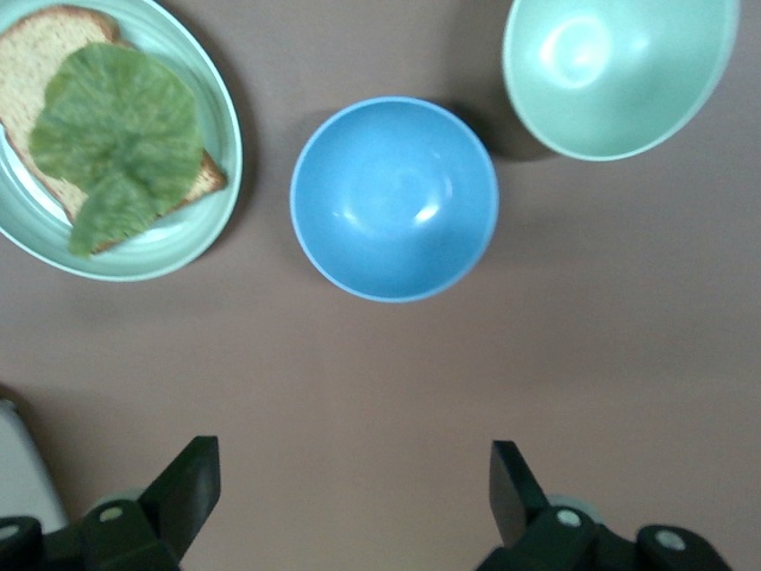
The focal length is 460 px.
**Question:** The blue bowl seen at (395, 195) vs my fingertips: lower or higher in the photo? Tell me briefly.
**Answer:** The blue bowl seen at (395, 195) is higher in the photo.

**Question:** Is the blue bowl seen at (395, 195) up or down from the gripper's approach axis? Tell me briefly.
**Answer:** The gripper should go up.

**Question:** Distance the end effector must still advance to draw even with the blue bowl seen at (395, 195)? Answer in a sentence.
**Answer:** Ignoring sideways offset, the blue bowl seen at (395, 195) is ahead of the fingertips along the approach axis by 19.5 cm.

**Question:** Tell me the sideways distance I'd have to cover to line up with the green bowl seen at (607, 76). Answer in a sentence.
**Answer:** The sideways correction needed to align the end effector with the green bowl seen at (607, 76) is 16.4 cm right.

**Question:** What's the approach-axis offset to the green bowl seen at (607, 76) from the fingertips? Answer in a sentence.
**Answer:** The remaining forward travel before the fingers are even with the green bowl seen at (607, 76) is 16.9 cm.

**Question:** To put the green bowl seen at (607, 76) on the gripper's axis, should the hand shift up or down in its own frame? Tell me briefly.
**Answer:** Move the gripper up.

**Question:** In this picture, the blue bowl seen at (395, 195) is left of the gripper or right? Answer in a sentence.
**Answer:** To grasp the blue bowl seen at (395, 195), the jaws have to slide right.

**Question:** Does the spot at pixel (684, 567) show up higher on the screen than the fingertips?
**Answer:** No.

